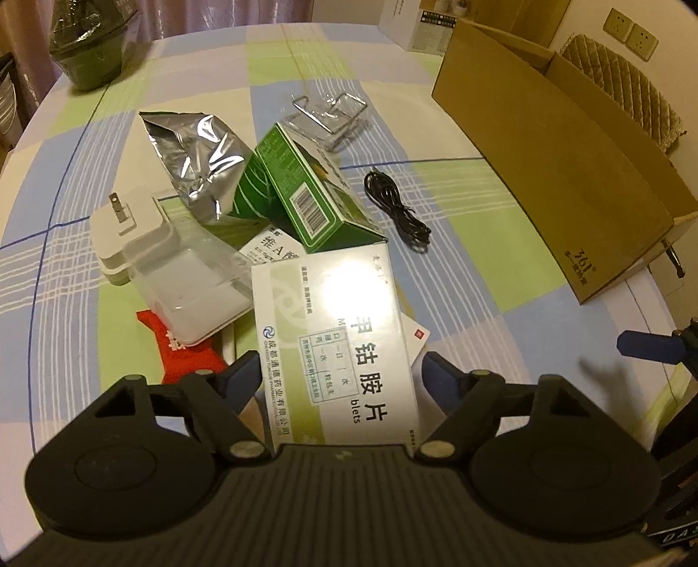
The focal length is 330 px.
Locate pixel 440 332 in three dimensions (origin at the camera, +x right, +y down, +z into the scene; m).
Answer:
(0.069, 0.038, 0.220)

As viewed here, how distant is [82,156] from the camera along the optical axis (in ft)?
0.839

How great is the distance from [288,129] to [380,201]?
9.7 centimetres

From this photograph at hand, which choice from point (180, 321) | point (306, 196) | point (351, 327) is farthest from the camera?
point (306, 196)

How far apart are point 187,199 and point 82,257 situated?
107mm

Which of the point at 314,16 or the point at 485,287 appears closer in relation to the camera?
the point at 485,287

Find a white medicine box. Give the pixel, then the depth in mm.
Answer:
(349, 314), 150 mm

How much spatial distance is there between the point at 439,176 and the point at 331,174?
0.134m

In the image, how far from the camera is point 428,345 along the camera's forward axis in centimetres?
21.4

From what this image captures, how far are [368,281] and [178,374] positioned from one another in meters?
0.114

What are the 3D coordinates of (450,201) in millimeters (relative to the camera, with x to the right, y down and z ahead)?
(102, -73, 292)

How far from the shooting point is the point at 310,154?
228 mm

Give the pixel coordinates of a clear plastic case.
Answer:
(192, 288)

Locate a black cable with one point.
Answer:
(397, 205)

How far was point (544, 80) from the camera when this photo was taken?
8.59 inches

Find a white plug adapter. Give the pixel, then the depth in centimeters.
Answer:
(127, 223), 19.2 centimeters

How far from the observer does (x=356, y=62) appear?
1.392 ft

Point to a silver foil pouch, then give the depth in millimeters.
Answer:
(196, 162), 228 millimeters

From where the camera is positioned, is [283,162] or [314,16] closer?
[283,162]

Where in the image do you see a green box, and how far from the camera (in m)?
[306,196], 0.202 m

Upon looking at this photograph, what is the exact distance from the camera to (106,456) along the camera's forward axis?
4.6 centimetres

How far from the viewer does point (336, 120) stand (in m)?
0.293

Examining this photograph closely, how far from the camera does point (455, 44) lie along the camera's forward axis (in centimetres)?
31.4
